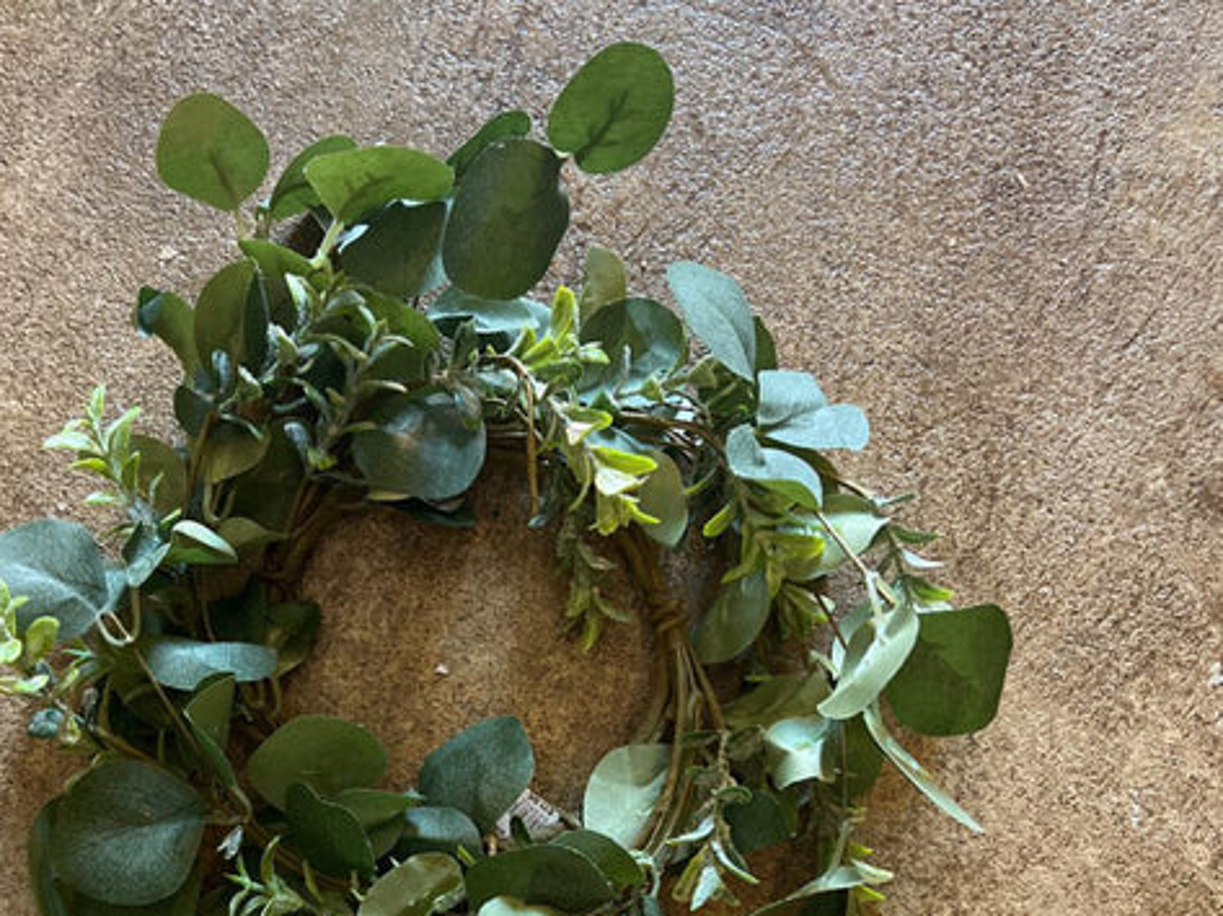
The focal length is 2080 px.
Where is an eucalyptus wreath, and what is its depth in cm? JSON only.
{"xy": [409, 423], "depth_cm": 72.7}
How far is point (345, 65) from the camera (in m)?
0.800
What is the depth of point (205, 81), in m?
0.796
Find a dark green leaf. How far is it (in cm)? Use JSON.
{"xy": [505, 221], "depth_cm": 72.5}
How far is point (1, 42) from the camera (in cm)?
79.2
